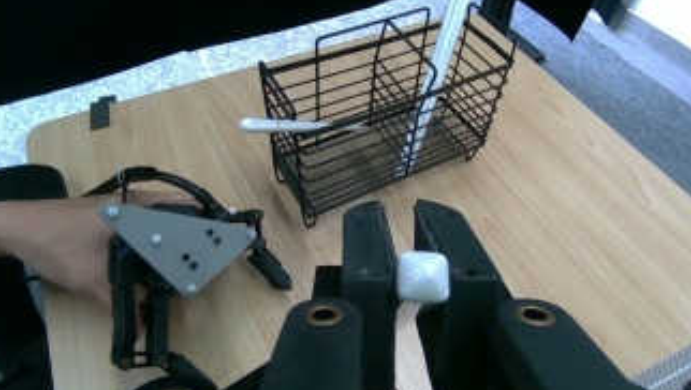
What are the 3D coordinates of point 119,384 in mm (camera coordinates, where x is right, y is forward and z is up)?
(-170, 348, -143)

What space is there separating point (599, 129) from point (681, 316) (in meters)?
0.231

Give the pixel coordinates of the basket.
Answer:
(387,108)

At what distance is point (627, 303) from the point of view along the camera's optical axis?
39.0 centimetres

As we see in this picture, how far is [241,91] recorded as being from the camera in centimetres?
56.8

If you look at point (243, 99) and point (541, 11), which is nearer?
point (243, 99)

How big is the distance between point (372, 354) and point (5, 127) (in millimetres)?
1750

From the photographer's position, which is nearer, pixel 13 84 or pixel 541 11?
pixel 13 84

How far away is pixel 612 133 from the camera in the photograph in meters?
0.526

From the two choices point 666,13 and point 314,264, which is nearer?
point 314,264

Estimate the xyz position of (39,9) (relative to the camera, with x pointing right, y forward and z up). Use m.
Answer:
(-0.715, 1.121, 0.434)

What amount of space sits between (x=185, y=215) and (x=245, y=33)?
4.289 feet

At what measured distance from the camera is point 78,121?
0.534 metres

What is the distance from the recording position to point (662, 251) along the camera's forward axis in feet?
1.391

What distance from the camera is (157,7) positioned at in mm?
1264

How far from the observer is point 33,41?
1173 mm

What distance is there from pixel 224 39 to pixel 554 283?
1.311 metres

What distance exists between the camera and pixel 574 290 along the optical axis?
0.398m
